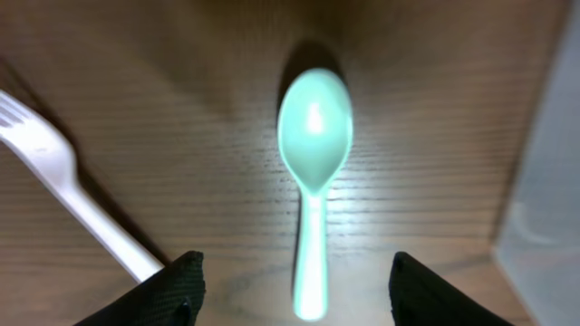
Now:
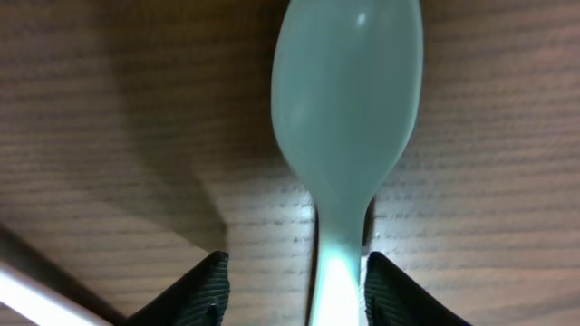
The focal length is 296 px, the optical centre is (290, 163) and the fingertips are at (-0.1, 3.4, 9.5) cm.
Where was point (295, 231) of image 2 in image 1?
[287, 206]
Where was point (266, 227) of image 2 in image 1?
[270, 203]
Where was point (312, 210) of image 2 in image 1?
[298, 194]
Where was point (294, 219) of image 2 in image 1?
[287, 199]
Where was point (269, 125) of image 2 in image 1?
[277, 143]
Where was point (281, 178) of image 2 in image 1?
[280, 173]
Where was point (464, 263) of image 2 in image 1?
[394, 231]
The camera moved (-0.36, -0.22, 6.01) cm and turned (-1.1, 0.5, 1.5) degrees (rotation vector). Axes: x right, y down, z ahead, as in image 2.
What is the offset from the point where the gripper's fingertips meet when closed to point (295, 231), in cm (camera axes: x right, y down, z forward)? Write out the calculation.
In image 1: (287, 206)
Lens distortion: small
Corrected for the turn = (287, 206) rotated by (1.1, -0.5, -1.5) degrees = (285, 200)
Disparity in y = 200 - 231 = -31 px
Pixels from centre = 200 - 163 = 37 px
Depth = (focal length · move down - pixels from centre · move ahead) / disparity = (296 · (-0.22) - 37 · 6.01) / (-31) = (-65.12 - 222.37) / (-31) = -287.49 / (-31) = 9.3 cm
Right of the camera = (x - centre x) · depth / focal length = (295 - 290) · 9.3 / 296 = 0.2 cm
Down from the camera = (y - centre y) · depth / focal length = (231 - 163) · 9.3 / 296 = 2.1 cm
From the fingertips = (right, down, depth) - fingertips = (0.2, 2.1, 9.3) - (-0.1, 3.4, 9.5) = (0.3, -1.3, -0.2) cm
Would the fingertips close on that exact spot? maybe
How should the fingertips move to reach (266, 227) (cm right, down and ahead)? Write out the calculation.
In image 1: (270, 203)
Lens distortion: small
Corrected for the turn = (270, 203) rotated by (1.1, -0.5, -1.5) degrees = (268, 198)
Disparity in y = 198 - 227 = -29 px
Pixels from centre = 198 - 163 = 35 px
Depth = (focal length · move down - pixels from centre · move ahead) / disparity = (296 · (-0.22) - 35 · 6.01) / (-29) = (-65.12 - 210.35) / (-29) = -275.47 / (-29) = 9.5 cm
Right of the camera = (x - centre x) · depth / focal length = (266 - 290) · 9.5 / 296 = -0.8 cm
Down from the camera = (y - centre y) · depth / focal length = (227 - 163) · 9.5 / 296 = 2.1 cm
From the fingertips = (right, down, depth) - fingertips = (-0.8, 2.1, 9.5) - (-0.1, 3.4, 9.5) = (-0.7, -1.3, 0.0) cm
Would the fingertips close on that exact spot? maybe
